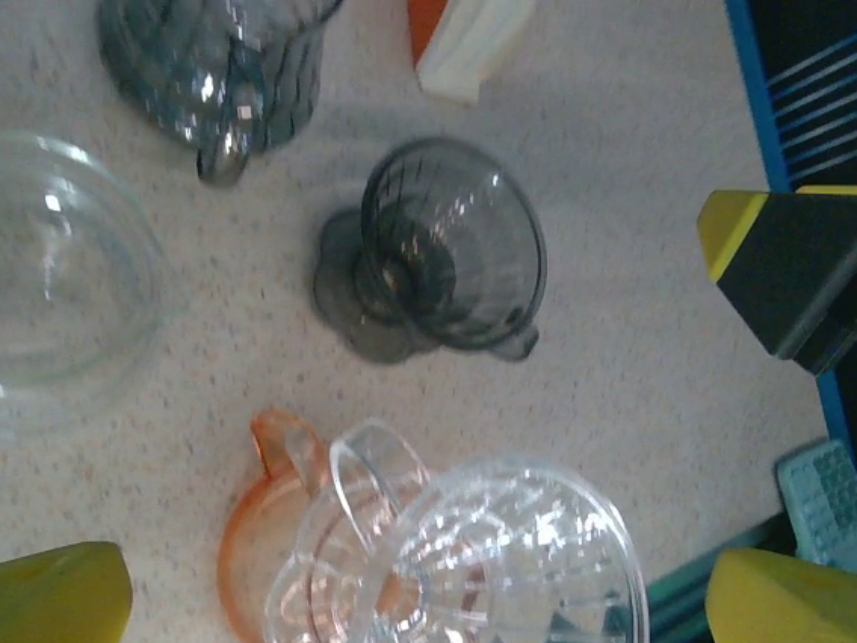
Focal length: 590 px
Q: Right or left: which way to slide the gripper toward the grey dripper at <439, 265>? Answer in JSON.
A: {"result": "right"}
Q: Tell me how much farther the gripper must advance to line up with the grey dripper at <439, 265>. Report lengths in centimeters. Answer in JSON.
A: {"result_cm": 25.8}
